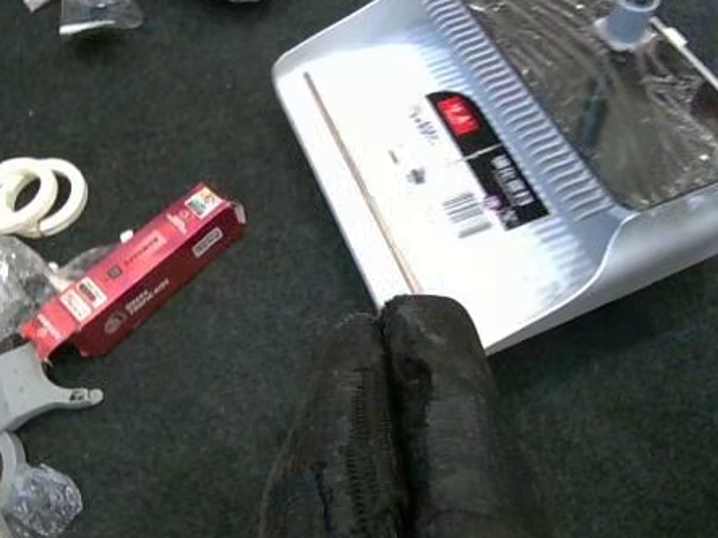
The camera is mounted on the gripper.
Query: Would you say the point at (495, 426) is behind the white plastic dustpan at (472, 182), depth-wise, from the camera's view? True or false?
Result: False.
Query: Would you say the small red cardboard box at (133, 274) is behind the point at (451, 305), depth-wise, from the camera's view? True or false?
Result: True.
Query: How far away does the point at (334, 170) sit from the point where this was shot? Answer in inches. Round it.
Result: 16 inches.
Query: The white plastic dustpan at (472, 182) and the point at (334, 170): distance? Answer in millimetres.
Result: 85 millimetres.
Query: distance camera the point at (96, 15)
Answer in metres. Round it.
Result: 0.51 metres.
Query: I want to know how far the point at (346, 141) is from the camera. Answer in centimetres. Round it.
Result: 42 centimetres.
